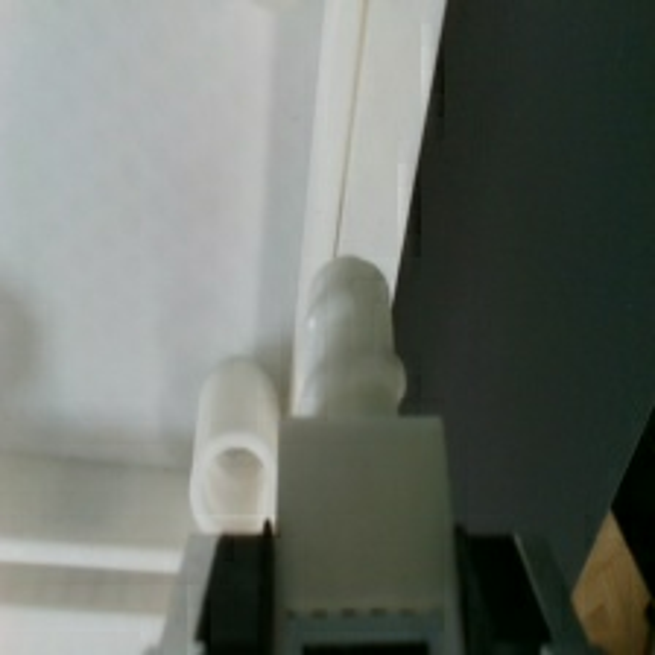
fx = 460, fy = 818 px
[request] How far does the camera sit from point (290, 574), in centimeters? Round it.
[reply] 8 centimeters
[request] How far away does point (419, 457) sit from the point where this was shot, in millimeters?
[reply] 82 millimeters
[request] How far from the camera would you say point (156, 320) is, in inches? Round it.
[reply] 7 inches
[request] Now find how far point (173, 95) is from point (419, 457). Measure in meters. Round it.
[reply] 0.11 meters
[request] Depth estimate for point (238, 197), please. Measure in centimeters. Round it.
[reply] 16 centimeters
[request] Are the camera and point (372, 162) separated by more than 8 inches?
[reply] Nope
